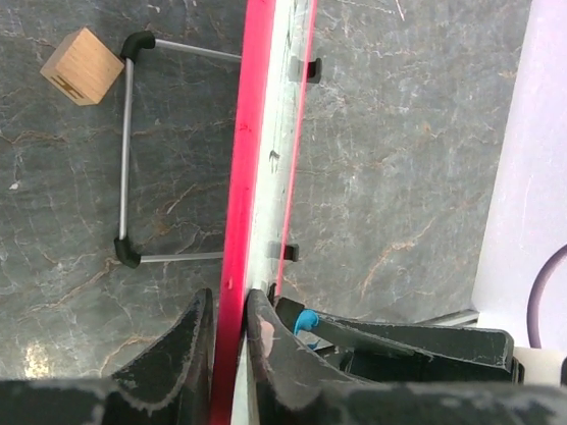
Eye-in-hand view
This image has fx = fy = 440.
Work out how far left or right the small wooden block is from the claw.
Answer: 8.5 cm left
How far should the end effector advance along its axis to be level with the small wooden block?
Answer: about 15.9 cm
